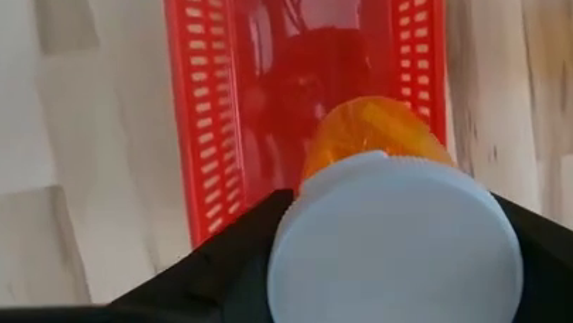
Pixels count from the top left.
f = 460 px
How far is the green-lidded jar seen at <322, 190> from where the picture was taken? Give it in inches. green-lidded jar not found
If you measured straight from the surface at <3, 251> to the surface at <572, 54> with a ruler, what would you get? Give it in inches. 13.2 inches
